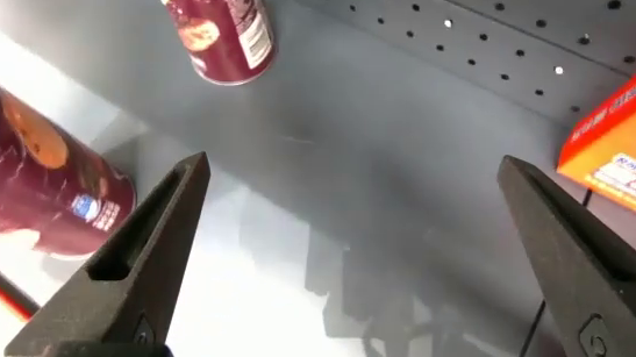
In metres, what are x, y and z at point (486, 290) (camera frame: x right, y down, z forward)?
(0.103, 0.068, 0.228)

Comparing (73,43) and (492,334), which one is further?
(73,43)

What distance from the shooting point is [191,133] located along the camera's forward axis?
0.952 ft

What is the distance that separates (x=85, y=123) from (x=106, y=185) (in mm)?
104

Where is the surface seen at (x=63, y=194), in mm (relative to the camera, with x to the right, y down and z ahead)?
(-127, 8, 193)

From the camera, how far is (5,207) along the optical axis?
168mm

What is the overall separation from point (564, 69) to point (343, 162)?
0.16 metres

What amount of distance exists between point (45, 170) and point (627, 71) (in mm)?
314

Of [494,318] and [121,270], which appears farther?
[494,318]

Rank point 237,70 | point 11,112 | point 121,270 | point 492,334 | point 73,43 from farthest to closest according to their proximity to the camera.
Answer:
point 73,43 → point 237,70 → point 492,334 → point 11,112 → point 121,270

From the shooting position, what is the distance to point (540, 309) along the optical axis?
22.0cm

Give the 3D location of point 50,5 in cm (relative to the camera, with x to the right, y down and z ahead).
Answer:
(-25.3, -16.5, 36.5)

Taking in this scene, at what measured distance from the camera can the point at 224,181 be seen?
0.27 m

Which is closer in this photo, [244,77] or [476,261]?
[476,261]

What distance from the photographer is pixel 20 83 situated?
32.6 cm

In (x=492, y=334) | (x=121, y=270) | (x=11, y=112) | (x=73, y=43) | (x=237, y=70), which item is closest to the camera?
(x=121, y=270)

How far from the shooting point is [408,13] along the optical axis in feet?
0.89

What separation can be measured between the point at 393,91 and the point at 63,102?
266 mm

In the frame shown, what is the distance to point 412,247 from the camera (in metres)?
0.24

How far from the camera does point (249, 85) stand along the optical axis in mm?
303

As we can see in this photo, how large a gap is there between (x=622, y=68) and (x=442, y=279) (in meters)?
0.16

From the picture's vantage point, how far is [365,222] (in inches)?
9.97

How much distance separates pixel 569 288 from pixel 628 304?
0.02 m
